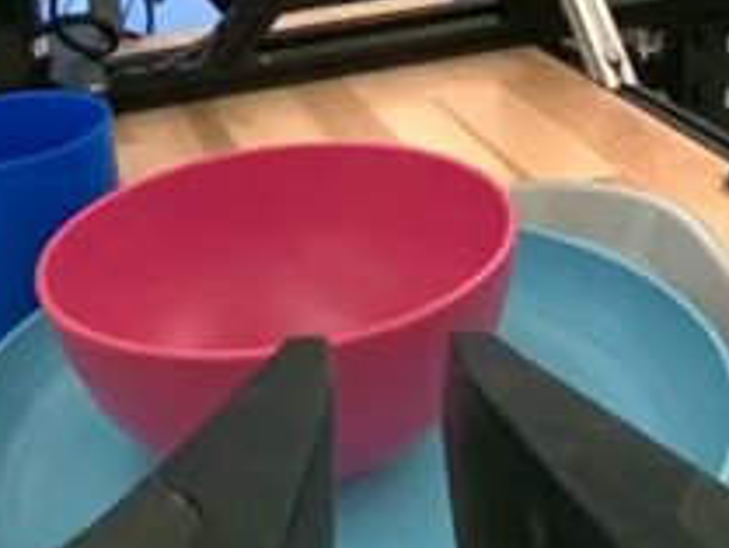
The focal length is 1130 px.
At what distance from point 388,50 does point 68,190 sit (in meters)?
0.406

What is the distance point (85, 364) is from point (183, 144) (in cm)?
37.5

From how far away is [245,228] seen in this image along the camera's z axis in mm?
414

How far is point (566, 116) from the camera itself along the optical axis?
0.675 metres

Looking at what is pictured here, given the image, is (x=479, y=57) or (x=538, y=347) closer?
(x=538, y=347)

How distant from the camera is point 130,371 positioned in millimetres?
305

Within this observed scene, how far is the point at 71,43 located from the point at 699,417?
538mm

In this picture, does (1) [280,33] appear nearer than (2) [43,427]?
No

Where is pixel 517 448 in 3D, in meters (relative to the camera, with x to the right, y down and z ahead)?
(0.011, 0.012, 0.083)

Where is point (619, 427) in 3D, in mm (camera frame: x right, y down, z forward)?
(19, 11, 86)

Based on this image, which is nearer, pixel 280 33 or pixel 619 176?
pixel 619 176

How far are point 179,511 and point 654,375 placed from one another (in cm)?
33.6

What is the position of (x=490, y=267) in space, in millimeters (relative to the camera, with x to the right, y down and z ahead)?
(34, -2, 312)

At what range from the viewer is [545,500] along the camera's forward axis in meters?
0.078

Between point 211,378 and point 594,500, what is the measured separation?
9.07 inches

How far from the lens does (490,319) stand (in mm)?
327

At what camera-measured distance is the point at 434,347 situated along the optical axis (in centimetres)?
29.8

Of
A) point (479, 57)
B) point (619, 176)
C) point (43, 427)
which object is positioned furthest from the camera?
point (479, 57)

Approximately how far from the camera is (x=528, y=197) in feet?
1.747

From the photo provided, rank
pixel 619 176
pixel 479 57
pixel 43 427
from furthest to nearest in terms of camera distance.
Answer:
pixel 479 57, pixel 619 176, pixel 43 427

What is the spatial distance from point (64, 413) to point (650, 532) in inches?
13.85

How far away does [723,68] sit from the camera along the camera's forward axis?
0.886m

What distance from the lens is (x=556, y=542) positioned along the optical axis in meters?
0.077
